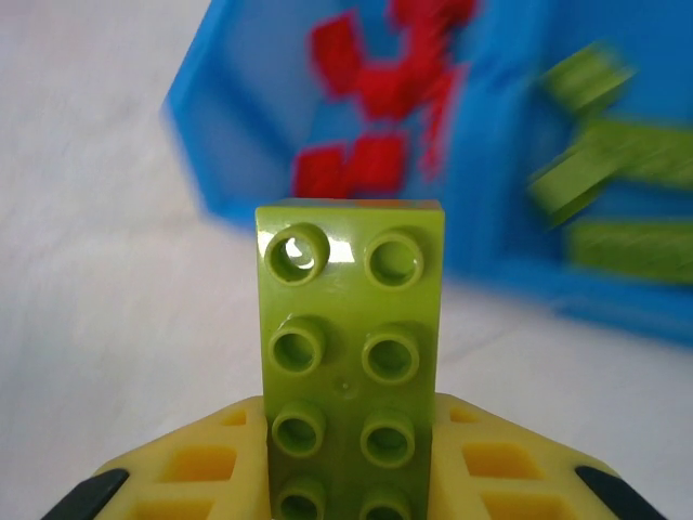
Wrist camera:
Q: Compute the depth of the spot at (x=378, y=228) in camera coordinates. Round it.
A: ~0.07 meters
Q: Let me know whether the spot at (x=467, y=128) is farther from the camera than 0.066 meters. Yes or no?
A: yes
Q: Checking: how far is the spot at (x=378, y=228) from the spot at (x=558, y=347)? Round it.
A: ~0.19 meters
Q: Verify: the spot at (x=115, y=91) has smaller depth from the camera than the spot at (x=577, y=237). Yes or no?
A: no
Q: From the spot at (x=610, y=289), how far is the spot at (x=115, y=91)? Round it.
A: ~0.43 meters
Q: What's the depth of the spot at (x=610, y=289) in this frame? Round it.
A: ~0.17 meters
